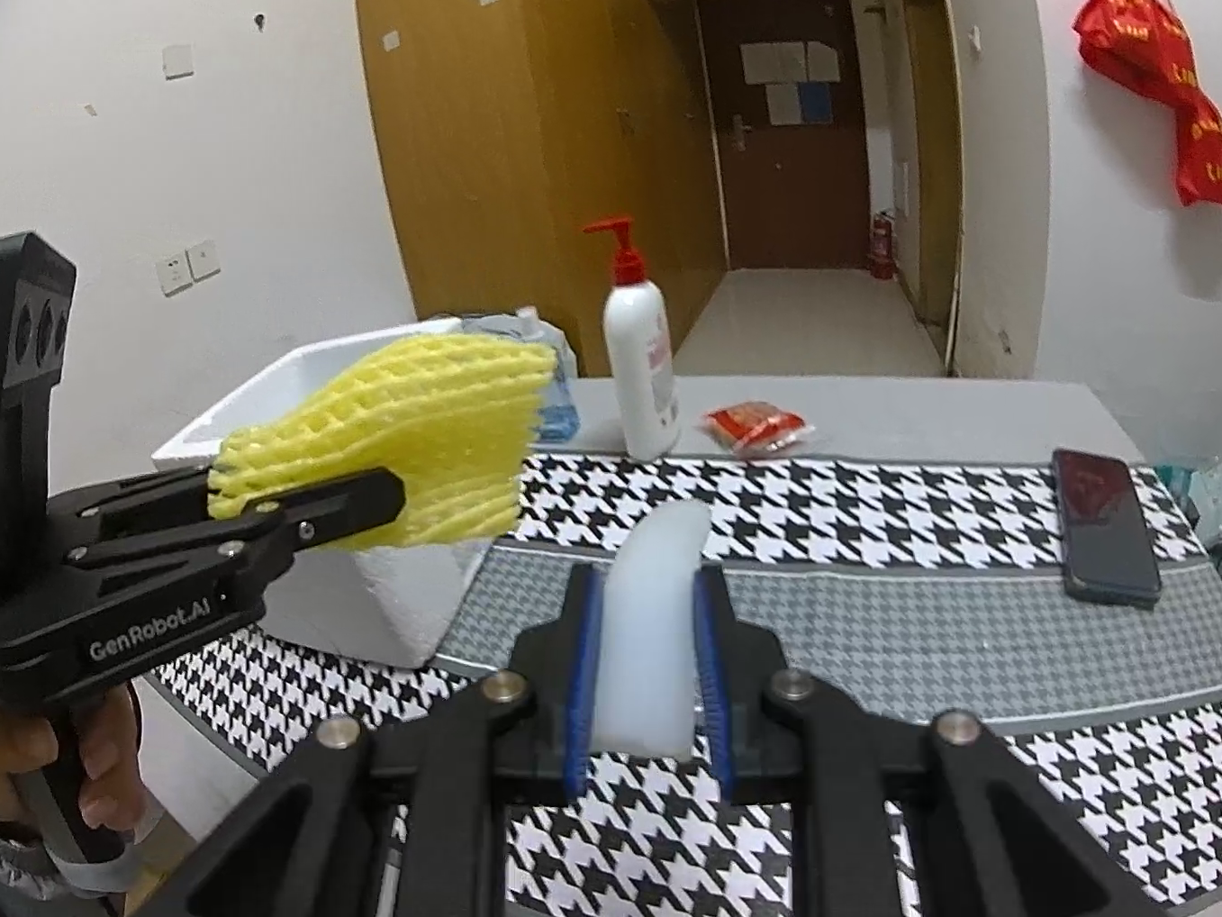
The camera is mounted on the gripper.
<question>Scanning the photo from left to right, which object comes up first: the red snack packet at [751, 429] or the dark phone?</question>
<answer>The red snack packet</answer>
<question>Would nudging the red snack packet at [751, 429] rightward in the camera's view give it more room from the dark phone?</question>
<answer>No</answer>
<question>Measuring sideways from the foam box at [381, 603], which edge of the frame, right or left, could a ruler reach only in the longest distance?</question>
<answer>Right</answer>
